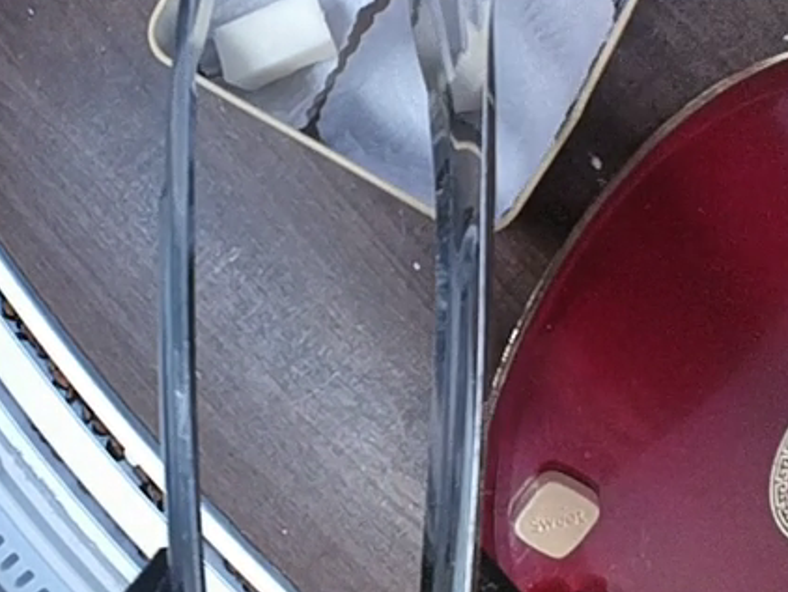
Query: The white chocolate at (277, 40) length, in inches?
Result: Approximately 1.4 inches.
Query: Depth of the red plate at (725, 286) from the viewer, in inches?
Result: Approximately 7.0 inches.
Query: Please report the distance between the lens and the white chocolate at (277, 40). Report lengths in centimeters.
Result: Approximately 19.4 centimeters.
